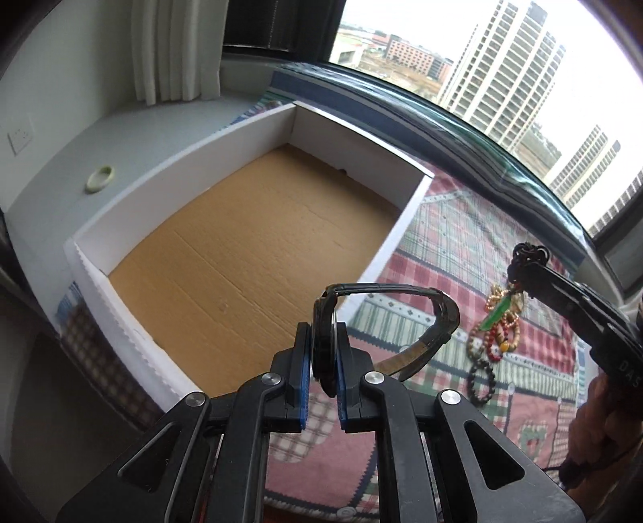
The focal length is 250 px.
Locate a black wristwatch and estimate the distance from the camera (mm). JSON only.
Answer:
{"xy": [386, 322], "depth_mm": 324}

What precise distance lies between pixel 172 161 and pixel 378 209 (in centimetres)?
34.7

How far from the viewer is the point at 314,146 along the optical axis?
0.456 m

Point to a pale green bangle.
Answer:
(99,178)

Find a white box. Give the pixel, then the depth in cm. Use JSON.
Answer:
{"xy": [224, 145], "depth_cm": 33.5}

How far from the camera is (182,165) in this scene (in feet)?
0.944

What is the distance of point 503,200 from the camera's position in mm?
537

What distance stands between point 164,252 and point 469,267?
0.520 metres

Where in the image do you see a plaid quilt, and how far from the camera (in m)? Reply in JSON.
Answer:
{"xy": [462, 225], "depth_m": 0.478}

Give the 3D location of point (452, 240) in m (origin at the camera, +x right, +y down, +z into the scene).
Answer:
(0.265, -0.051, 0.442)

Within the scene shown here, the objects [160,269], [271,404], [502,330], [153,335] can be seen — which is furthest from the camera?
[502,330]

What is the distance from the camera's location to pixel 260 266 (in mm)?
325

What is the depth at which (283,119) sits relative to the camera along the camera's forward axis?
410mm

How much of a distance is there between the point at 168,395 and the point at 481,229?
0.628 m

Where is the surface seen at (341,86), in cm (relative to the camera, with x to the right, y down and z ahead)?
(5.6, -45.5, 50.7)

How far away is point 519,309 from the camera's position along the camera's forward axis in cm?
38.9

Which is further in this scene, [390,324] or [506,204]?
[506,204]

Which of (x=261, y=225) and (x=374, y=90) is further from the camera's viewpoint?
(x=374, y=90)

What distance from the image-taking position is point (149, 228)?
0.988 feet

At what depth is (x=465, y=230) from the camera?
0.472 meters

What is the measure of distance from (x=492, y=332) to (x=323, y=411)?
1.012 feet
